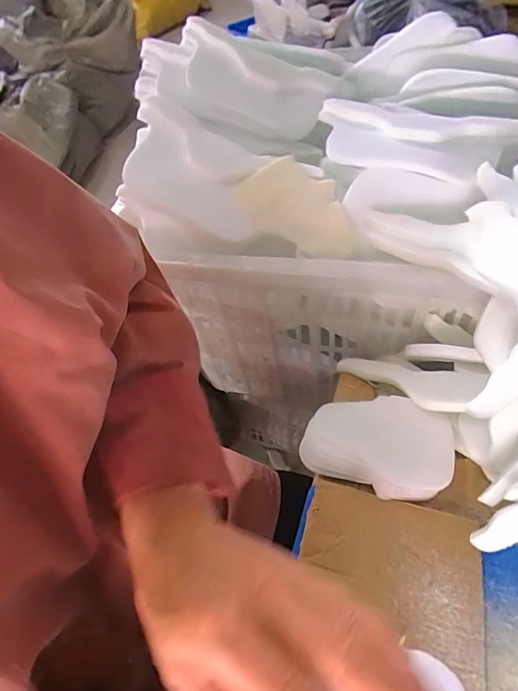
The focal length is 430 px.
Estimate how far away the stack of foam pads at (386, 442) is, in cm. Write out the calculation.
Endpoints: (299, 450), (455, 451)
True size ≈ 16.5 cm
Size in pixels = sqrt((455 - 299)^2 + (451 - 450)^2) = 156 px
Distance = focal length * true size / size in pixels = 430 * 16.5 / 156 = 45.5 cm
